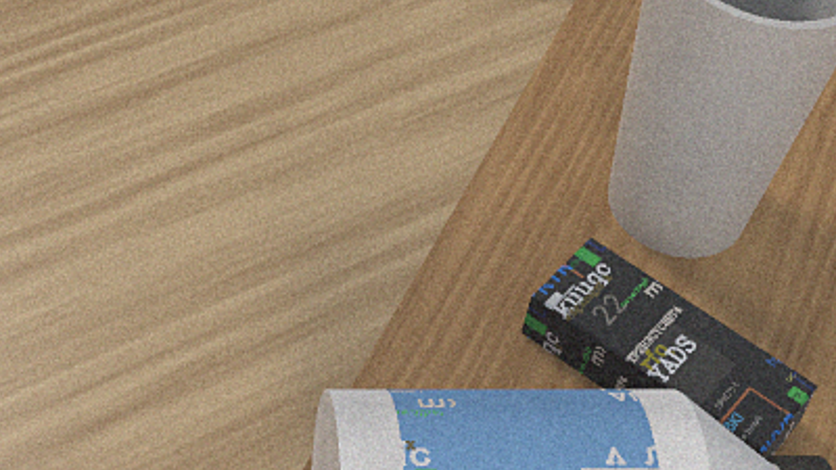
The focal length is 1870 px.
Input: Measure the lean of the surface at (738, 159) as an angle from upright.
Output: 5 deg
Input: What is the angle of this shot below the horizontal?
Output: 48 deg
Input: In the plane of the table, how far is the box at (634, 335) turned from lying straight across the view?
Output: 38 deg
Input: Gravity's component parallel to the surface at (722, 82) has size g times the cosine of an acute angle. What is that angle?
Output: 5 deg
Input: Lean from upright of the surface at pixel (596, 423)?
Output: 78 deg
